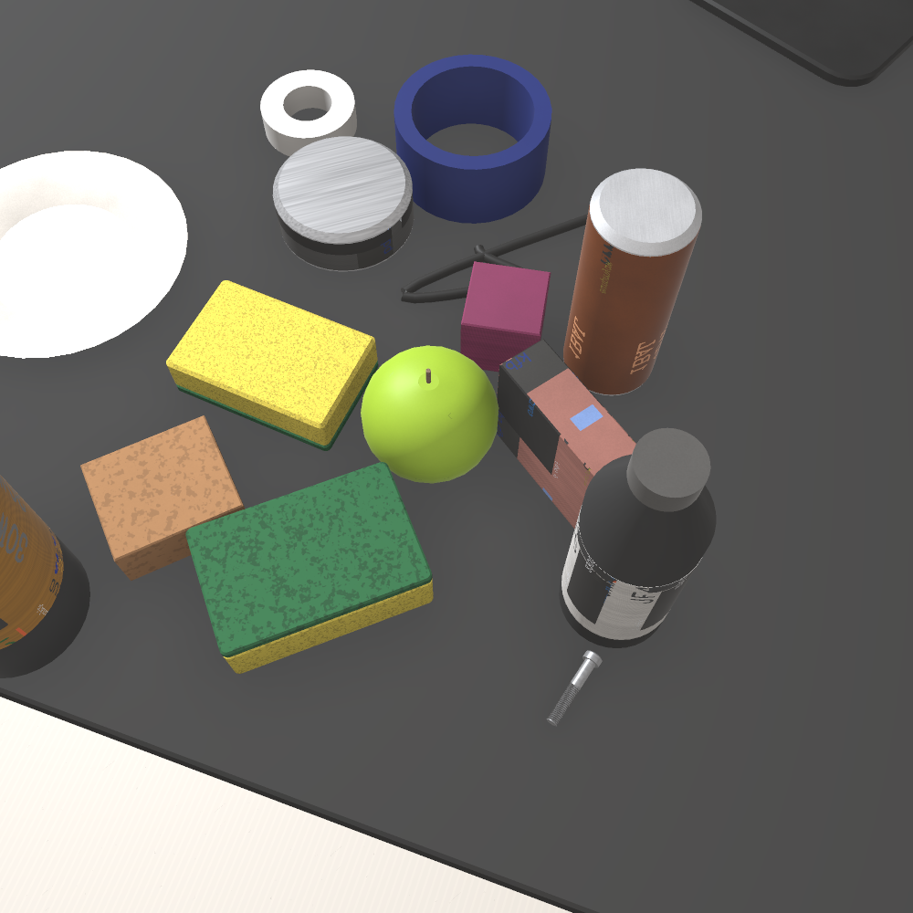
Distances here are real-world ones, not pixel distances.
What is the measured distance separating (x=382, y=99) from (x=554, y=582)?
366 mm

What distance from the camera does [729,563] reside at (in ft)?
1.713

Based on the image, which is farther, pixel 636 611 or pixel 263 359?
pixel 263 359

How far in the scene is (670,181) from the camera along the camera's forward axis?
46.8 cm

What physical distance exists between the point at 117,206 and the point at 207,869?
0.967 m

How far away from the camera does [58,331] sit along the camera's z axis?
575mm

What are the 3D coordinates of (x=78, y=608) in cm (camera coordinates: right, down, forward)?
(-19.1, 7.7, 49.7)

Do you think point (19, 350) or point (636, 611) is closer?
point (636, 611)

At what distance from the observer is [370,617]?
494mm

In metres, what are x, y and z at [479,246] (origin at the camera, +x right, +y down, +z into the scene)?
(0.014, -0.130, 0.610)

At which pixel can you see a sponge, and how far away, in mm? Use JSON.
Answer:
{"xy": [309, 567], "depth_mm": 482}

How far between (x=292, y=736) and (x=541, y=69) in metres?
0.480

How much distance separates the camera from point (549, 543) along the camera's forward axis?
527 millimetres

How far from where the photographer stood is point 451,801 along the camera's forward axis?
467mm

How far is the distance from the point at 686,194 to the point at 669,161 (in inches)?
8.02

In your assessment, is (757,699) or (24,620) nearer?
(24,620)

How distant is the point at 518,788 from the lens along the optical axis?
0.469 meters

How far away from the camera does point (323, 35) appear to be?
705 millimetres
